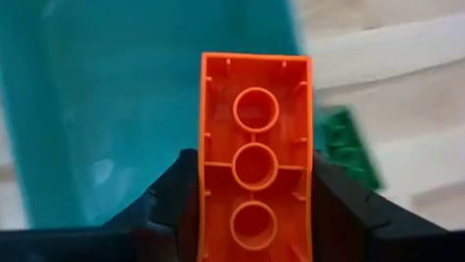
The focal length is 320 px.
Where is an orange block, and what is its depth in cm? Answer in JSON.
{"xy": [256, 86], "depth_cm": 9.4}
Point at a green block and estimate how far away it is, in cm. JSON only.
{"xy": [348, 154], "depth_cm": 21.6}
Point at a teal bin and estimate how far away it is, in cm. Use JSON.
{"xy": [112, 1], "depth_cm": 20.7}
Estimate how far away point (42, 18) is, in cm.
19.6
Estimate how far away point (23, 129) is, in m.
0.16
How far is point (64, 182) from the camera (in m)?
0.19
